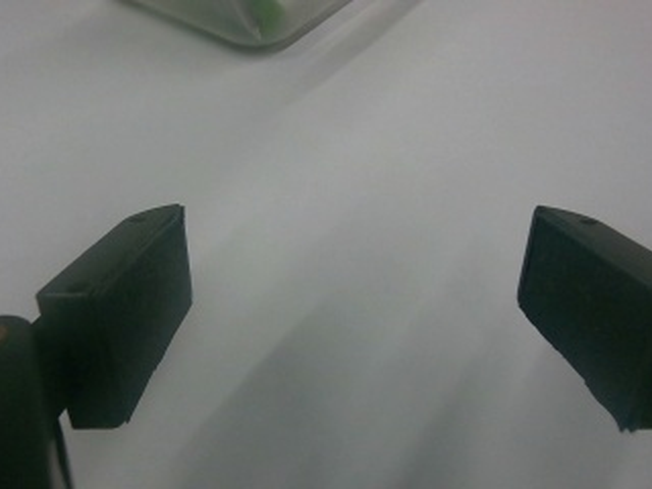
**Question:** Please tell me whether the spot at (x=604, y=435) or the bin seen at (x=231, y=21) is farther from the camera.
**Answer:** the bin seen at (x=231, y=21)

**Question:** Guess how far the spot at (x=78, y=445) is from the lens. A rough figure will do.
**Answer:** 11 centimeters

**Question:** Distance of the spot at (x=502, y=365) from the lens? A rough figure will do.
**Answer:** 12 centimeters

